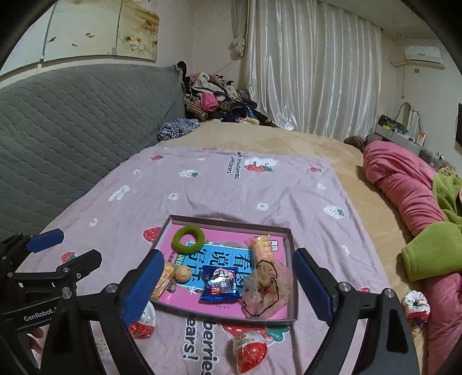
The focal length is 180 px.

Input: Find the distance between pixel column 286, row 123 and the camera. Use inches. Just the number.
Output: 82
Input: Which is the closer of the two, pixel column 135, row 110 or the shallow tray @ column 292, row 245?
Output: shallow tray @ column 292, row 245
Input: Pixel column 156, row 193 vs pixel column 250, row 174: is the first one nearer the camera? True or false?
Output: True.
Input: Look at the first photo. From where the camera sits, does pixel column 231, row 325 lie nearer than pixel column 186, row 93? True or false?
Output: True.
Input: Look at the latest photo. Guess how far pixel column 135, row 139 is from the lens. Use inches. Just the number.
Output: 36
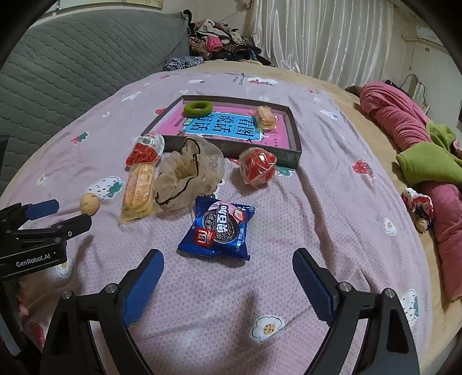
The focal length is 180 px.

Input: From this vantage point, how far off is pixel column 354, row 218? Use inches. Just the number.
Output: 9
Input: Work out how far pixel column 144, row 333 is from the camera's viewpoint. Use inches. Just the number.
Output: 5
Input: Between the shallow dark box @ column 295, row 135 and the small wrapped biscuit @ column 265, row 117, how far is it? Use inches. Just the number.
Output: 3
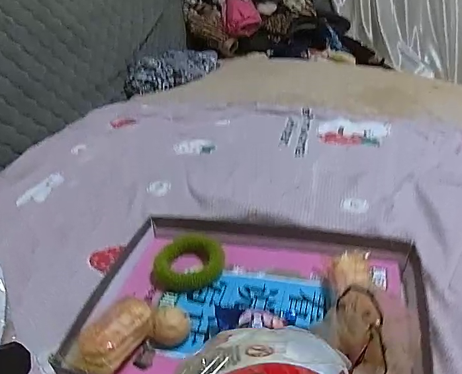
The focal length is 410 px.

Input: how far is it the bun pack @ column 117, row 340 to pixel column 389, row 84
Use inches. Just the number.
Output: 47
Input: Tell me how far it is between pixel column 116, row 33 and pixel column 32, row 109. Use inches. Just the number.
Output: 18
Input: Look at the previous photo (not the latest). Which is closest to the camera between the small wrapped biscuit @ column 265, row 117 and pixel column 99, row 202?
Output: pixel column 99, row 202
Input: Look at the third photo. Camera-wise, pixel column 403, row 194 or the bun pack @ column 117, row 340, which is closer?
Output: bun pack @ column 117, row 340
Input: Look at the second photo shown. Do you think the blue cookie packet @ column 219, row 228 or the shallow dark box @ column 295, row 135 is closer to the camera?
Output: blue cookie packet
